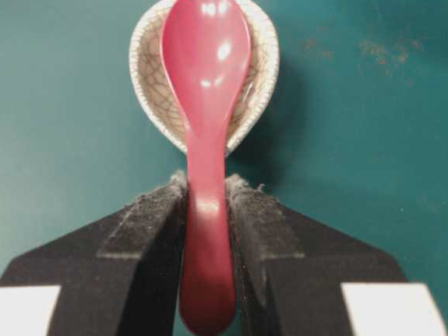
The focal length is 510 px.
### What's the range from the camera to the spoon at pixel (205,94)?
The range from the camera to the spoon at pixel (205,94) is 19.2 centimetres.

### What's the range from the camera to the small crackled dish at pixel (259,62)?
The range from the camera to the small crackled dish at pixel (259,62) is 21.5 centimetres.

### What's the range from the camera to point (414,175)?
The range from the camera to point (414,175) is 21.2 centimetres.

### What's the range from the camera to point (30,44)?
The range from the camera to point (30,44) is 25.8 centimetres.

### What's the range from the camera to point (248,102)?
The range from the camera to point (248,102) is 20.7 centimetres.

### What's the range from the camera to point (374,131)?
The range from the camera to point (374,131) is 22.4 centimetres.

